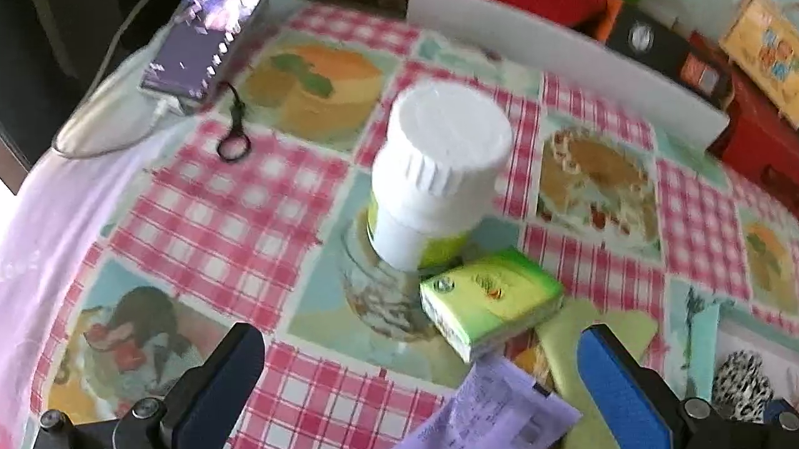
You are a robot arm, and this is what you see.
Q1. In the camera's image, would moving the green packet at 490,298 straight to the left head it toward the phone at 213,22? Answer in JSON.
A1. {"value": "yes"}

Q2. Scanning the image left to right, which of the phone at 213,22 or the green packet at 490,298 would the arm reach last? Answer in JSON.
A2. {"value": "the green packet"}

Q3. Ranking the objects by how close they appear to the image's bottom edge, closest first, does the phone at 213,22 rank above the green packet at 490,298? Answer in JSON.
A3. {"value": "no"}

Q4. Discarding the one that sits higher in the picture, which of the green packet at 490,298 or the phone at 213,22 is kept? Answer in JSON.
A4. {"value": "the green packet"}

